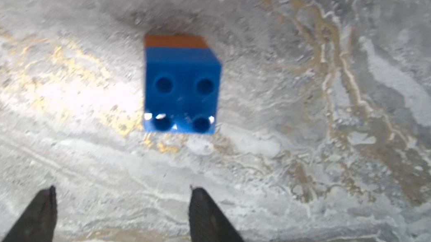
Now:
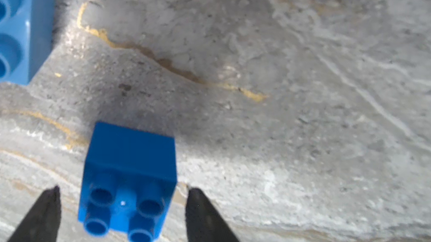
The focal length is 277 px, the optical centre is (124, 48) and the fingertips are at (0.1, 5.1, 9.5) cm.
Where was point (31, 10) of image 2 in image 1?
out of view
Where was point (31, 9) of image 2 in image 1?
out of view
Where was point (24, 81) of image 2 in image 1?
out of view
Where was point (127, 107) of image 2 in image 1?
out of view
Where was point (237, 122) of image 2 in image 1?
out of view
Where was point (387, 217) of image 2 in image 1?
[82, 218]
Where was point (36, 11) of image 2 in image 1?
out of view
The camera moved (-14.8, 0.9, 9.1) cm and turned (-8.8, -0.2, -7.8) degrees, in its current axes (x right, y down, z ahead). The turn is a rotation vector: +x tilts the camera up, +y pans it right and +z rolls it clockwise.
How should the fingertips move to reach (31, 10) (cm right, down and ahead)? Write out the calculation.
In image 1: out of view, so can't triangulate
Depth ≈ 7.6 cm
Right of the camera = (x - centre x) * depth / focal length = (31 - 124) * 7.6 / 277 = -2.6 cm
Down from the camera = (y - centre y) * depth / focal length = (10 - 48) * 7.6 / 277 = -1.0 cm
Offset = (right, down, depth) - fingertips = (-2.6, -1.0, 7.6) - (0.1, 5.1, 9.5) = (-2.7, -6.1, -1.9) cm
Between the fingers? no
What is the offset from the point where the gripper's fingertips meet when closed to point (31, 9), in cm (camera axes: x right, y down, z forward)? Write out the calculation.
In image 1: out of view, so can't triangulate
Depth ≈ 7.6 cm
Right of the camera = (x - centre x) * depth / focal length = (31 - 124) * 7.6 / 277 = -2.6 cm
Down from the camera = (y - centre y) * depth / focal length = (9 - 48) * 7.6 / 277 = -1.1 cm
Offset = (right, down, depth) - fingertips = (-2.6, -1.1, 7.6) - (0.1, 5.1, 9.5) = (-2.7, -6.2, -1.9) cm
Between the fingers? no
